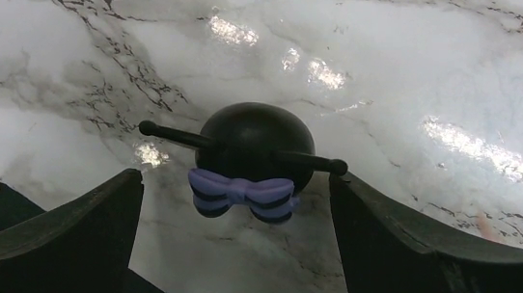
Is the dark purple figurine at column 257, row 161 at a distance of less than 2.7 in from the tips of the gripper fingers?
Yep.
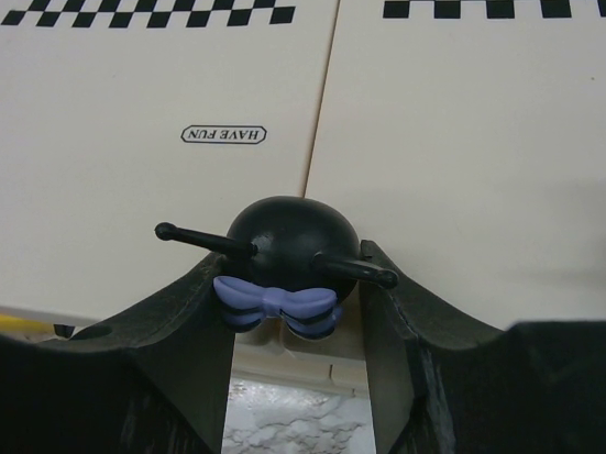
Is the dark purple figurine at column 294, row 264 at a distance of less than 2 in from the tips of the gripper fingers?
Yep.
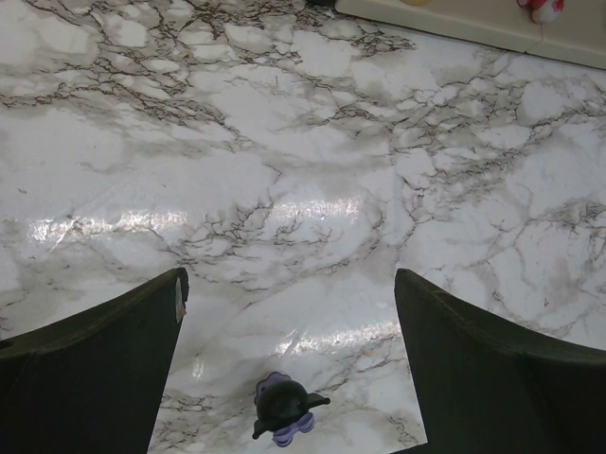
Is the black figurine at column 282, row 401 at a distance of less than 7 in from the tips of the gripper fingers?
Yep.
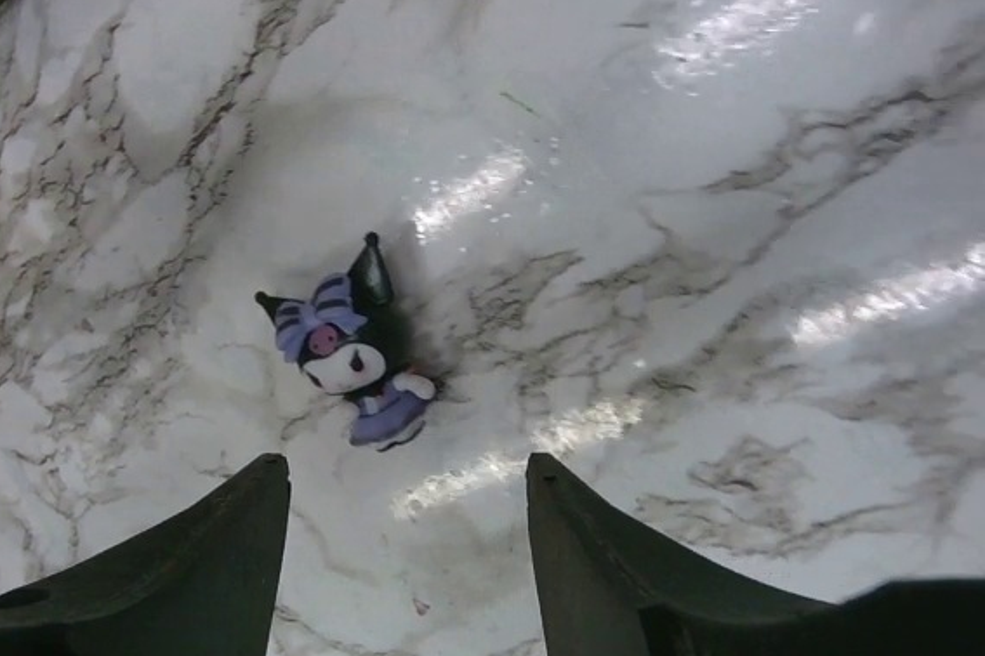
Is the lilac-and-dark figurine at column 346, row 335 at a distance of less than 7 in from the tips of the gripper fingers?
Yep.
